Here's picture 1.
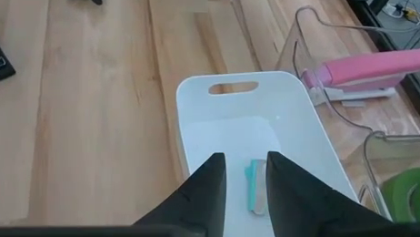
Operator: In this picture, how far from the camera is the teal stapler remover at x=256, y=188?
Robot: 31.3 cm
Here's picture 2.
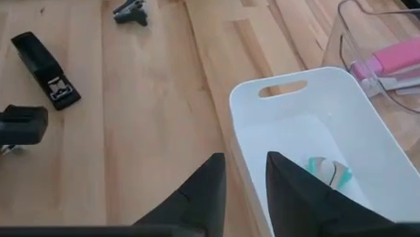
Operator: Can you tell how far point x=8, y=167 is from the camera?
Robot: 32.9 cm
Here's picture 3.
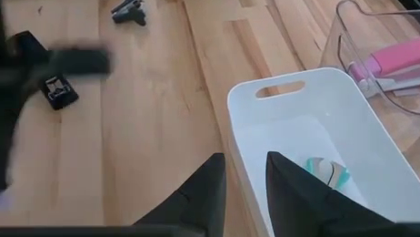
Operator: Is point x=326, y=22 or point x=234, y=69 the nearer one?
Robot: point x=234, y=69
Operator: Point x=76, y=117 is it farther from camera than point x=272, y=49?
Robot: nope
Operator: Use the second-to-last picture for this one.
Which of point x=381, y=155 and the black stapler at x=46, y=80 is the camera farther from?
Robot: the black stapler at x=46, y=80
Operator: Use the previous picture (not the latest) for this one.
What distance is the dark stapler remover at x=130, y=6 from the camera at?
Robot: 44.8 cm
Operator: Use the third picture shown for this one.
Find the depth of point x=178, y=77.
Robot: 40.5 cm
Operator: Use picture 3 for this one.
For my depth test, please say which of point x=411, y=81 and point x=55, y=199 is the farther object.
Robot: point x=411, y=81
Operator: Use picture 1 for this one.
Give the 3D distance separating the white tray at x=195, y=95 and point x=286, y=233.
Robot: 23.1 cm
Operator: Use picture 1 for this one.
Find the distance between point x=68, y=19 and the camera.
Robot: 40.4 cm
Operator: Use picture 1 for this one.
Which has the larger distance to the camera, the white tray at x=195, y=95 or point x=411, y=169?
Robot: point x=411, y=169
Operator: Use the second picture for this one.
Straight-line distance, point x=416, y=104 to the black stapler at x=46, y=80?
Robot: 47.5 cm
